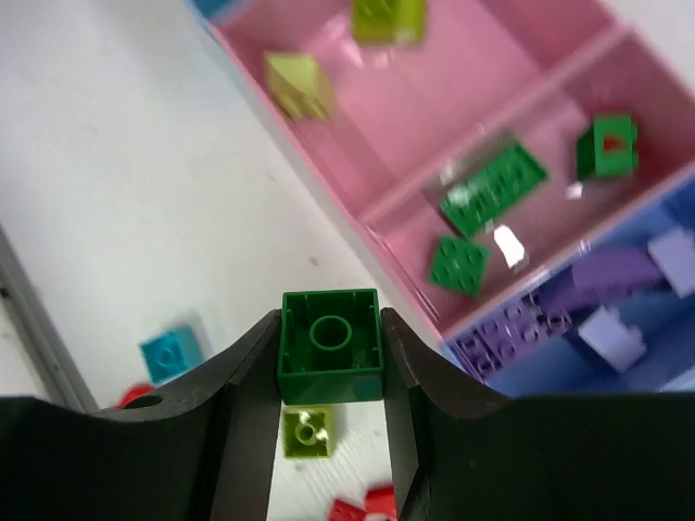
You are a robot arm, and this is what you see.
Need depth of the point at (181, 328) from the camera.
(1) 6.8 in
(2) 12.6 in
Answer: (2) 12.6 in
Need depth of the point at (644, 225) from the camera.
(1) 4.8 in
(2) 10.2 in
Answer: (2) 10.2 in
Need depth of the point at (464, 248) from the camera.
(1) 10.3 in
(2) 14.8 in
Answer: (1) 10.3 in
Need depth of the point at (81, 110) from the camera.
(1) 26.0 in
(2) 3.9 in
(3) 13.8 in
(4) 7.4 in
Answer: (3) 13.8 in
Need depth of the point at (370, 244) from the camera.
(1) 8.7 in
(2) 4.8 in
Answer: (1) 8.7 in
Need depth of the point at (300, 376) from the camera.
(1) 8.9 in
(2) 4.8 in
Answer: (2) 4.8 in
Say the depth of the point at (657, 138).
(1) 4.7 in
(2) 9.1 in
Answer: (2) 9.1 in
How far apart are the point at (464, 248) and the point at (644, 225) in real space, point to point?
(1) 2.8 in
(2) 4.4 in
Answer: (2) 4.4 in
